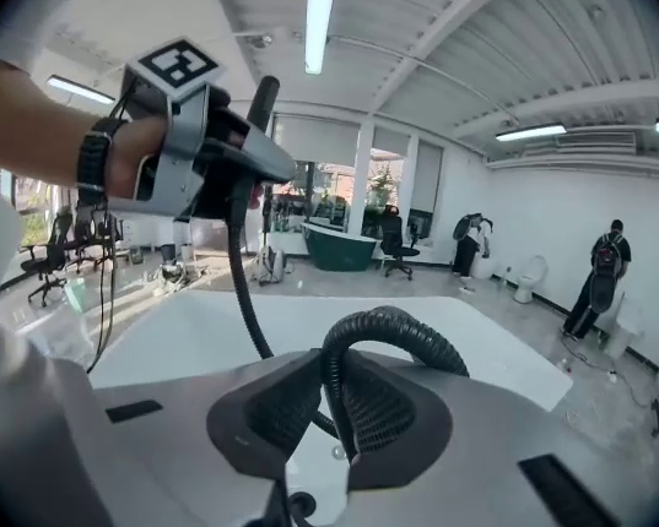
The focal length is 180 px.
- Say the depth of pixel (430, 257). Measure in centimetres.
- 362.5 cm
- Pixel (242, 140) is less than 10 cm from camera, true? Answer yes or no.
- No
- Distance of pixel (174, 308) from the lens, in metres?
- 0.651 m
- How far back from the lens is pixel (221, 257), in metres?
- 2.712 m
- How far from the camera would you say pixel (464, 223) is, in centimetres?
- 305.8 cm
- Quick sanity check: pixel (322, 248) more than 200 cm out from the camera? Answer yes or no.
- Yes
